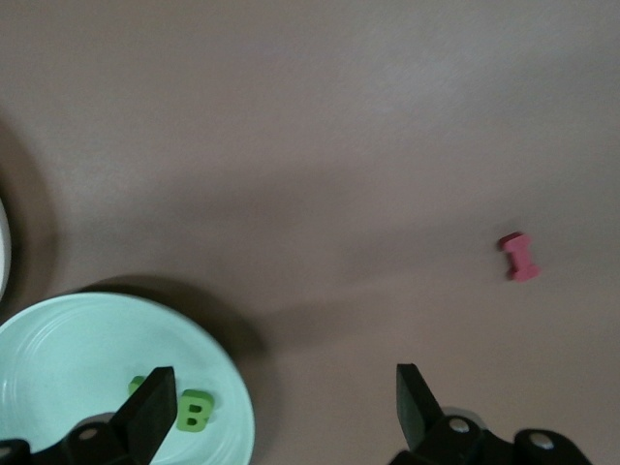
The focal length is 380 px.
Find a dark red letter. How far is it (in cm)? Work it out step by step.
Location: (518, 258)
Endpoints: (510, 233), (526, 280)
Size in the image = √((526 − 510)² + (280 − 233)²) = 50 px
Real size ≈ 3.4 cm
Depth = focal length × real size / size in the image = 380 × 3.4 / 50 = 25.8 cm
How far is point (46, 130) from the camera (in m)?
0.239
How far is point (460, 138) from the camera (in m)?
0.238
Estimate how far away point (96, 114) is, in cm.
23.7
